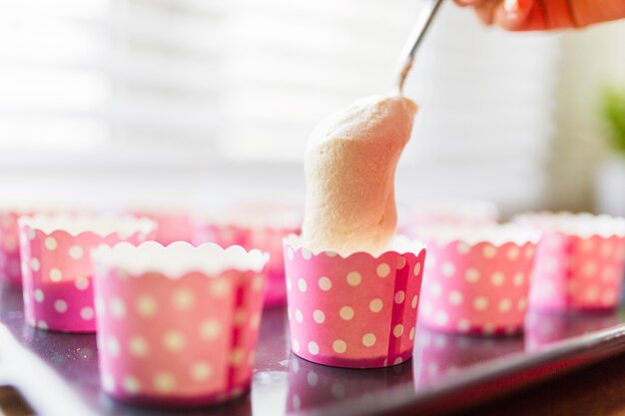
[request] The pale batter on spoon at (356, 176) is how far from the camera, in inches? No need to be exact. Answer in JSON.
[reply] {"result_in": 17}
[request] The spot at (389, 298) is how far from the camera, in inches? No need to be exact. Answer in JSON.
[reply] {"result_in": 16}
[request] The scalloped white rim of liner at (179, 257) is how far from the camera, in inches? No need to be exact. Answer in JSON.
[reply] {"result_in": 16}
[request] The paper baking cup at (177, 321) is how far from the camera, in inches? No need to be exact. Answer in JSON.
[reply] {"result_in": 14}
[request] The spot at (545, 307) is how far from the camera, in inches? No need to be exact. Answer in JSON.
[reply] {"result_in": 21}
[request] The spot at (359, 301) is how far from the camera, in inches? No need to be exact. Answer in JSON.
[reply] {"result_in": 16}
